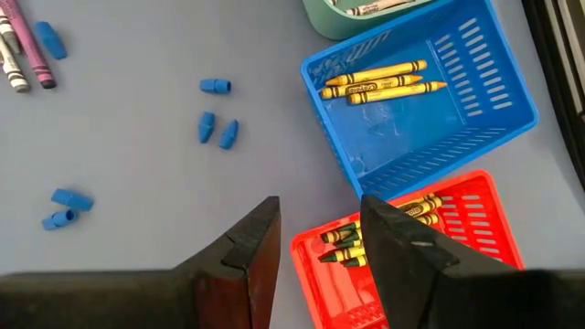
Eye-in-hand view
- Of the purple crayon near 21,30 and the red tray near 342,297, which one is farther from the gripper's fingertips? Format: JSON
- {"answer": "purple crayon"}
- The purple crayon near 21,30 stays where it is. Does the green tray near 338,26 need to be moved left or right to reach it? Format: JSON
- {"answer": "left"}
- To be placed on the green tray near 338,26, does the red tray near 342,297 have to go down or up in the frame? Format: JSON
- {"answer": "up"}
